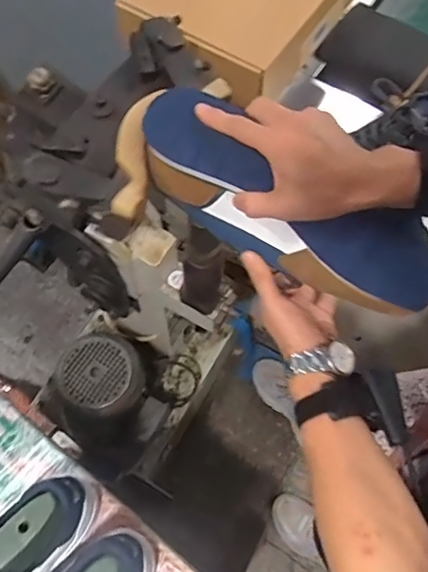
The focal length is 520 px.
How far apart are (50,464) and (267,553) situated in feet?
2.722

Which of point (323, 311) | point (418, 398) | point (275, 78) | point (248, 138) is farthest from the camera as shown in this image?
point (275, 78)

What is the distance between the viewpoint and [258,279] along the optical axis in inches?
20.23

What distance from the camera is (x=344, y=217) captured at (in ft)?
1.474

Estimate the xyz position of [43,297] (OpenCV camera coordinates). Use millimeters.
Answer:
(-528, 35, 1573)

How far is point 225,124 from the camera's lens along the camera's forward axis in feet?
1.512

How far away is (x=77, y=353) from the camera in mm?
977

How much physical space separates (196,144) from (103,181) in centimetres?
10.1

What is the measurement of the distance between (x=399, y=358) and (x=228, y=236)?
0.579m

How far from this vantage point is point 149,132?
47.4 centimetres

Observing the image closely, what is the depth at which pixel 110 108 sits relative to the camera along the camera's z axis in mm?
523

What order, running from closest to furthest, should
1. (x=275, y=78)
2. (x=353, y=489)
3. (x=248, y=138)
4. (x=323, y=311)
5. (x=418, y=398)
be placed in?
(x=353, y=489)
(x=248, y=138)
(x=323, y=311)
(x=418, y=398)
(x=275, y=78)

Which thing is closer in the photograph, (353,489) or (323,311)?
(353,489)

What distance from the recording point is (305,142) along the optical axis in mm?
429

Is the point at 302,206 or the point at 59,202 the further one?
the point at 59,202

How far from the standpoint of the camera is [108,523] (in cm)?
65.4

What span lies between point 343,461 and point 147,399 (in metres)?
0.670

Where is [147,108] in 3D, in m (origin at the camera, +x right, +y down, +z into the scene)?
(-0.063, -0.165, 0.477)

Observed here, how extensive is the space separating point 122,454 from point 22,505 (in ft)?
1.827

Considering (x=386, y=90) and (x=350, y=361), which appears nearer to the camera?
(x=350, y=361)

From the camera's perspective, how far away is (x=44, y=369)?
4.879ft

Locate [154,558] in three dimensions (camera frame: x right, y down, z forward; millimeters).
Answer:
(-73, 331, 631)

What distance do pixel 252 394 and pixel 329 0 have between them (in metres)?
1.009
